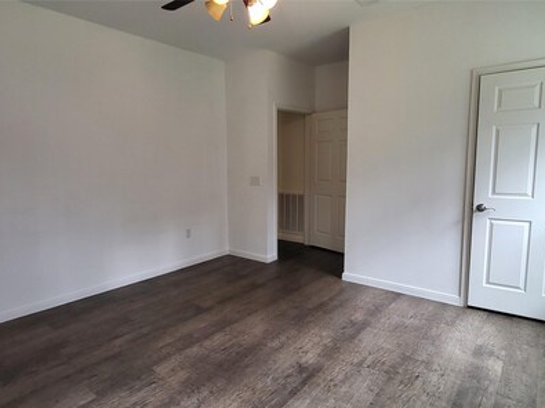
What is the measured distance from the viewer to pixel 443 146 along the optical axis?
3173 mm

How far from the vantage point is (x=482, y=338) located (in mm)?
2679

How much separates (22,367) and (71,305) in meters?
1.02

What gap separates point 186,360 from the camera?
7.70 feet

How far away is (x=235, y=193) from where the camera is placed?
4783 millimetres

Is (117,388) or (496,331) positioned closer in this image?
(117,388)

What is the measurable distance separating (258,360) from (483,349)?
1.54 metres

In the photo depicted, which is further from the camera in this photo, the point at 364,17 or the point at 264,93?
the point at 264,93

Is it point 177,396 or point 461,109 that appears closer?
point 177,396

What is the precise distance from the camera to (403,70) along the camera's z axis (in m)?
3.29

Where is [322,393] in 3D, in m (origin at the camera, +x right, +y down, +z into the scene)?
(0.27, 1.07, 2.03)

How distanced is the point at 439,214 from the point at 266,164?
79.3 inches

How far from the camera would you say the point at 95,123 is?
11.0ft

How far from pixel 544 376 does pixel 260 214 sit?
3.05m

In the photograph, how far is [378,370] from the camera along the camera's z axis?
2263 mm

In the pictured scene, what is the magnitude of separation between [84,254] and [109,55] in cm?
195

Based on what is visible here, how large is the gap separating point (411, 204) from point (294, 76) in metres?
2.39

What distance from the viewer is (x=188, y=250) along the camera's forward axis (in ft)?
14.5

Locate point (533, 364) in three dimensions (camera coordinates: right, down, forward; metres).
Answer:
(1.63, 1.01, 2.35)

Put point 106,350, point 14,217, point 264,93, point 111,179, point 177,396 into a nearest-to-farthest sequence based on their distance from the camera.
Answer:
point 177,396 < point 106,350 < point 14,217 < point 111,179 < point 264,93

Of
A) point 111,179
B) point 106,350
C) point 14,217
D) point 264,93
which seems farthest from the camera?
point 264,93

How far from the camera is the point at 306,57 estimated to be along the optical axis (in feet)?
15.1

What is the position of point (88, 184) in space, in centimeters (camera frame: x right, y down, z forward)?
(-178, -19, 336)
